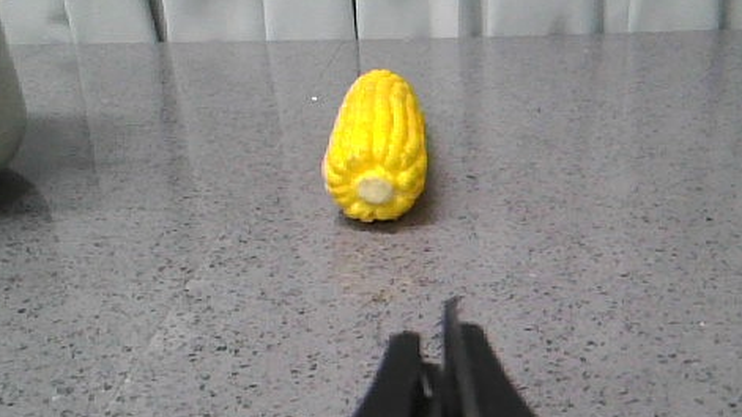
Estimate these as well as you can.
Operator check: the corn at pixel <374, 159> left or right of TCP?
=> left
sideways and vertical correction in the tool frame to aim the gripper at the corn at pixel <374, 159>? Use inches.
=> left by 1.1 inches; down by 2.0 inches
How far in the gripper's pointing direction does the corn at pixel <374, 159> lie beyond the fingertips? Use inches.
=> 9.7 inches
